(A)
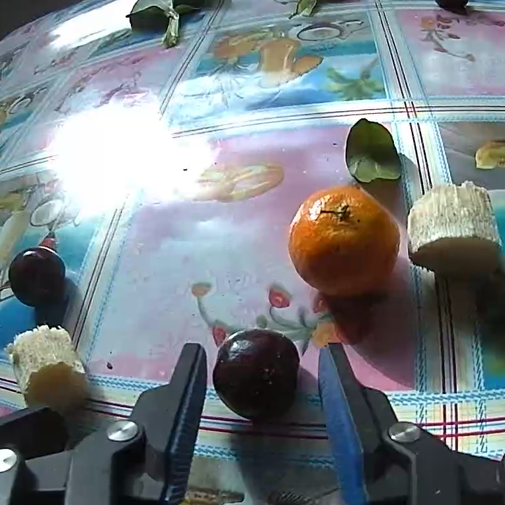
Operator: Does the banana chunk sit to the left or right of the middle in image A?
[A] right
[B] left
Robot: A
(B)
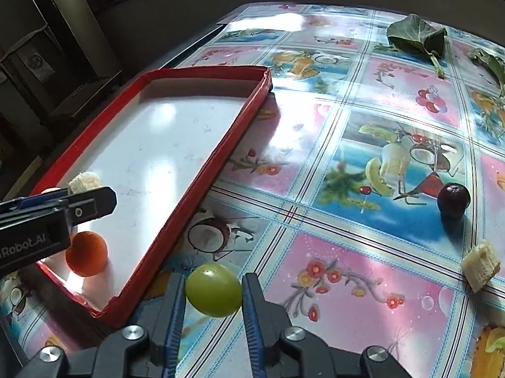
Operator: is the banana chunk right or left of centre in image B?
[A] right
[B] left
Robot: B
